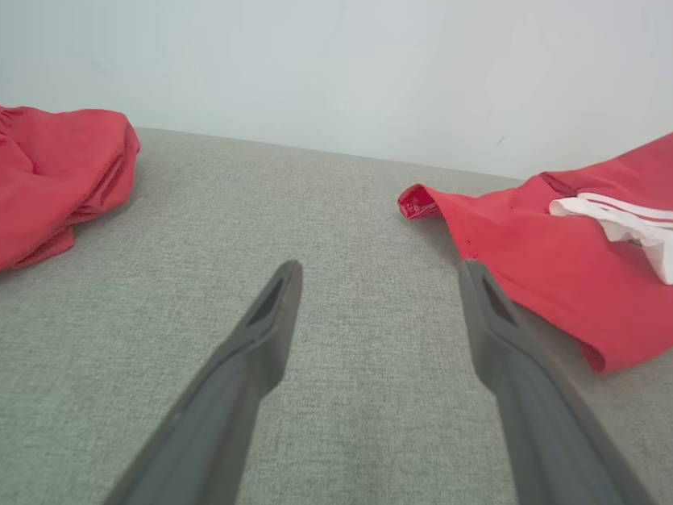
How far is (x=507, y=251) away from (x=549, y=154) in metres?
0.419

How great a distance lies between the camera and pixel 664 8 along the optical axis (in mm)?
479

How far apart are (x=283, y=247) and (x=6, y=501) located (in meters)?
0.172

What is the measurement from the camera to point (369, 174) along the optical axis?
0.372 metres

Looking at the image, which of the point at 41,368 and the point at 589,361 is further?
the point at 589,361

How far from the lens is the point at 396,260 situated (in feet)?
0.849

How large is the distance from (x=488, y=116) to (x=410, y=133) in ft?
0.391

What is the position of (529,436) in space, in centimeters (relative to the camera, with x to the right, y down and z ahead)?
(3.3, 3.2, 6.2)

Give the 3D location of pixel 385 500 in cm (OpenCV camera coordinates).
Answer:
(2.0, 9.9, 14.9)

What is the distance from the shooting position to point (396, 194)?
1.122 ft

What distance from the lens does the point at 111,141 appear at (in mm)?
269

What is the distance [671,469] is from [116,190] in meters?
0.352

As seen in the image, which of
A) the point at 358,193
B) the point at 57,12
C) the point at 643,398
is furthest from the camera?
the point at 57,12

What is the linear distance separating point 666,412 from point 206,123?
60.3 centimetres

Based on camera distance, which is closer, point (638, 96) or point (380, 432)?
point (380, 432)

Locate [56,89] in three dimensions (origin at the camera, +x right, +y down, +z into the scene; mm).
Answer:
(-384, -224, 565)

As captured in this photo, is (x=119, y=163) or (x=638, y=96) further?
(x=638, y=96)

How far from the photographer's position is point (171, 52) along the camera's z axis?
0.536m

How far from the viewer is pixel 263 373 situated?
0.084 m

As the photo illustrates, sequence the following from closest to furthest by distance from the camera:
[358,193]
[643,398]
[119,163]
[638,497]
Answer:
[638,497] → [643,398] → [119,163] → [358,193]

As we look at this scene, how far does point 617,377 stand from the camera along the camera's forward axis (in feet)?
0.652

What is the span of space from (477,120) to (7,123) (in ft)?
1.759

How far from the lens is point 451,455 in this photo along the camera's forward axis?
0.533ft
